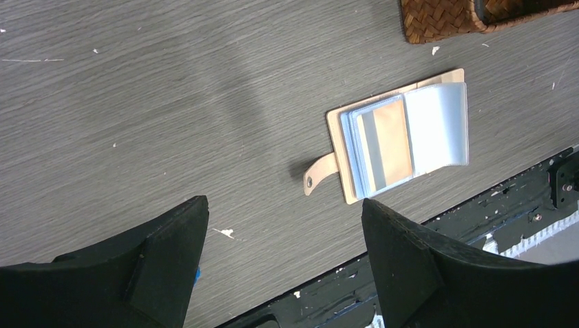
How far is the surface at (330, 214) from where the picture was taken?
[A] 20cm [B] 32cm
B
How far is the surface at (294, 13) from where the picture was taken?
[A] 14cm [B] 26cm [C] 8cm
B
How far is the surface at (314, 149) from where the picture was taken?
[A] 30cm [B] 15cm
A
How far is the surface at (144, 119) from where the picture was taken?
[A] 25cm [B] 36cm [C] 52cm [D] 75cm
A
How far is the surface at (536, 68) from where the picture was taken?
[A] 35cm [B] 51cm [C] 24cm
A
